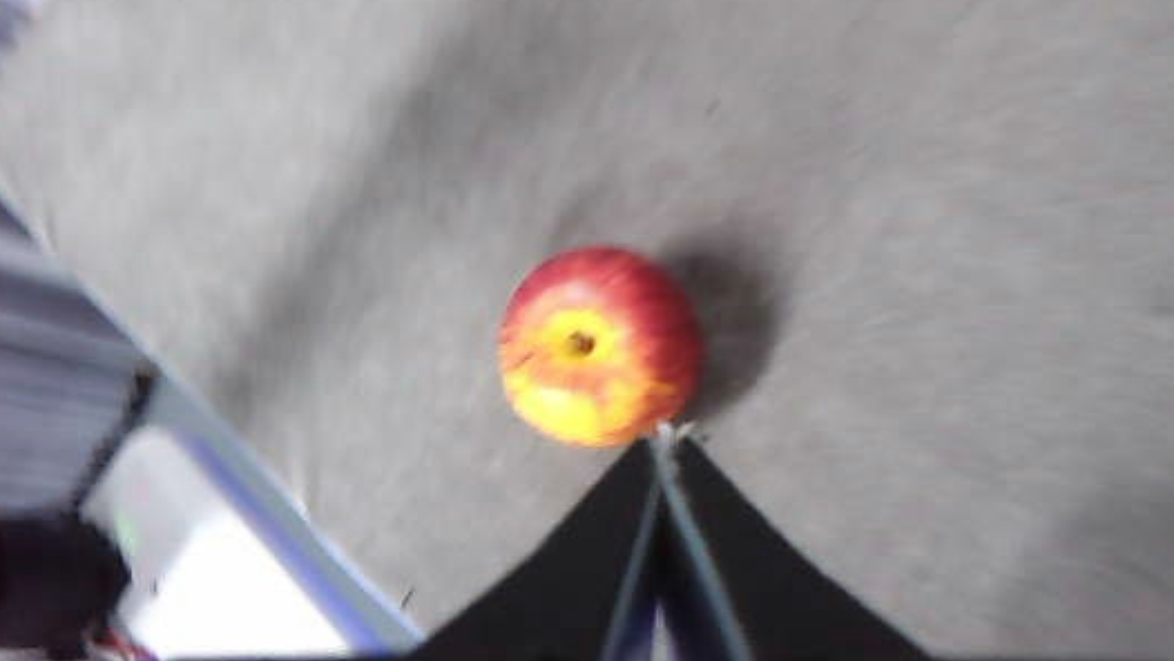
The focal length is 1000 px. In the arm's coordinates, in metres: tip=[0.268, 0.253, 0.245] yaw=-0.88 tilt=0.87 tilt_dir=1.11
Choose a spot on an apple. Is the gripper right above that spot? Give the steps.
Apple: pixel (599, 347)
Going straight down, the gripper lands at: (965, 606)
Gap right in the image ~ -0.109 m
Gap up in the image ~ 0.085 m
Image right, in the arm's axes = (cos(yaw), sin(yaw)) = (cos(-0.88), sin(-0.88)) = (0.637, -0.771)
Image up, in the arm's axes = (-sin(yaw), cos(yaw)) = (0.771, 0.637)
Move = gap right * image right + gap up * image up = -0.109 * (0.637, -0.771) + 0.085 * (0.771, 0.637) = (-0.004, 0.138) m
Goal = tip + move = (0.268, 0.253) + (-0.004, 0.138) = (0.264, 0.391) m
Distance to move = sqrt((-0.004)**2 + 0.138**2) = 0.138 m
Lined up (within 0.02 m)? 0.138 >= 0.02, so no
